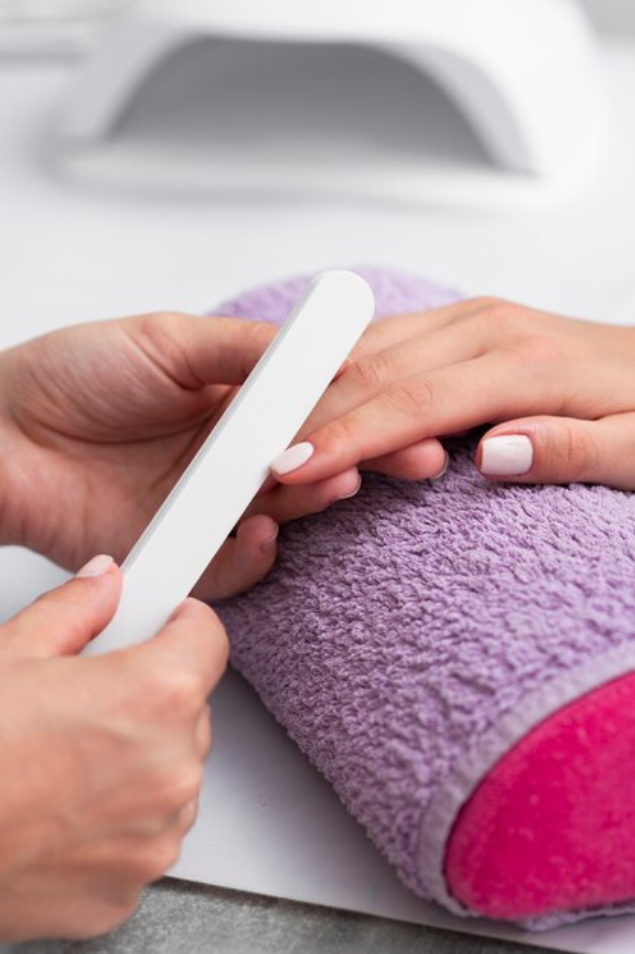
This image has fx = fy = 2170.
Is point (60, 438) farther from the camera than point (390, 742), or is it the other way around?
point (60, 438)
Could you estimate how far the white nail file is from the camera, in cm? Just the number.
64.4
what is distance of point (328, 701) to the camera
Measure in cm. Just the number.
64.7
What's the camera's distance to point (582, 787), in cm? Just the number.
59.5
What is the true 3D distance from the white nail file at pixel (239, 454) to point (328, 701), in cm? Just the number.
7.8
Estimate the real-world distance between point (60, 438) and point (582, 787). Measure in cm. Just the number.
24.5
